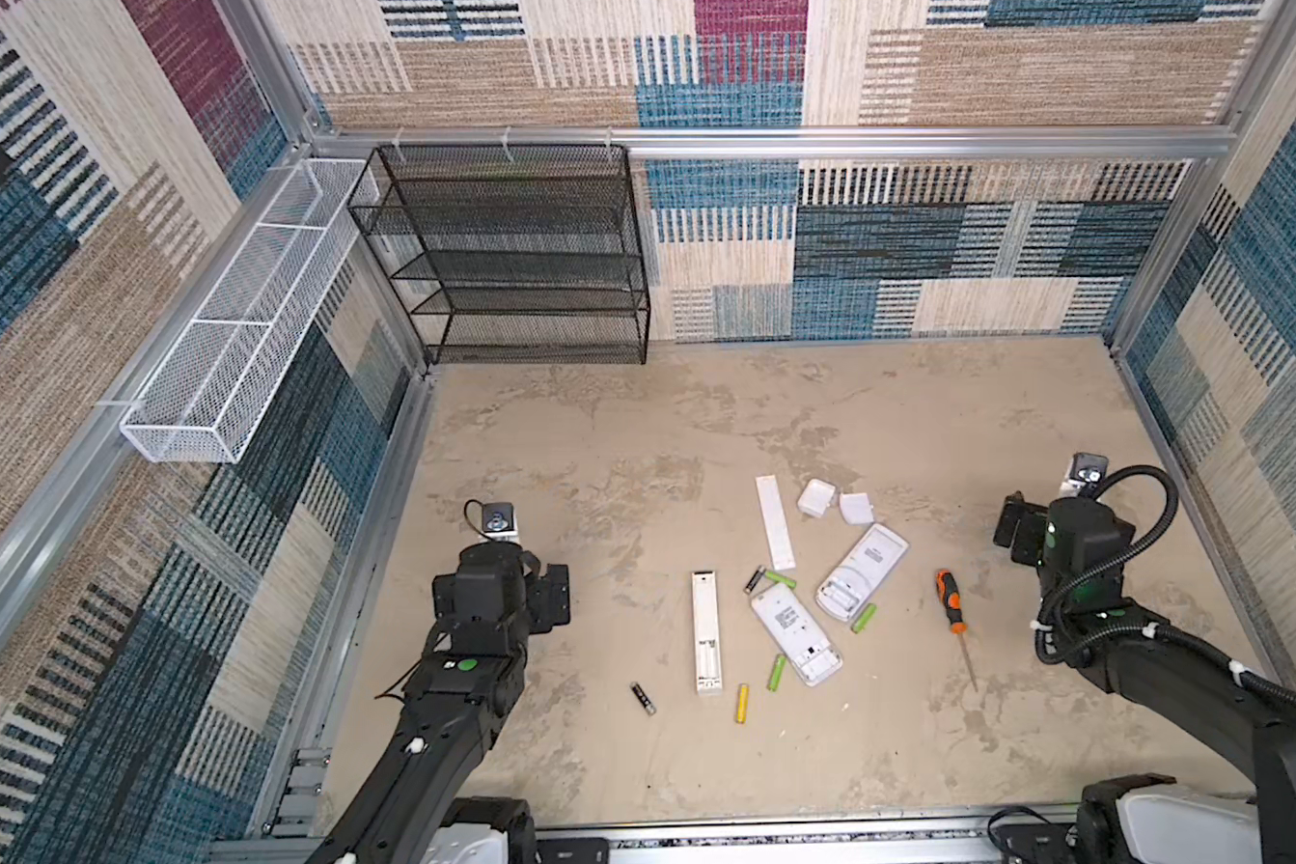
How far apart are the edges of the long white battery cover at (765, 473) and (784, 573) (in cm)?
15.4
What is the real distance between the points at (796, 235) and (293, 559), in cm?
81.7
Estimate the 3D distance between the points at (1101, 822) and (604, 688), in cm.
53.4
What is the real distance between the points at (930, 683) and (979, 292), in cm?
65.2
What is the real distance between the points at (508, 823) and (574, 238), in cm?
79.3
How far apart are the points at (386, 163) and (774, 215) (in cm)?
53.2
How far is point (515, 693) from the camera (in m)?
0.640
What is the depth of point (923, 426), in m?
1.146
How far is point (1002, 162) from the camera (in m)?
1.044
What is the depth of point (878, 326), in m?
1.272
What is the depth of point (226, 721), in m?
0.793
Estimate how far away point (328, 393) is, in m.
1.008
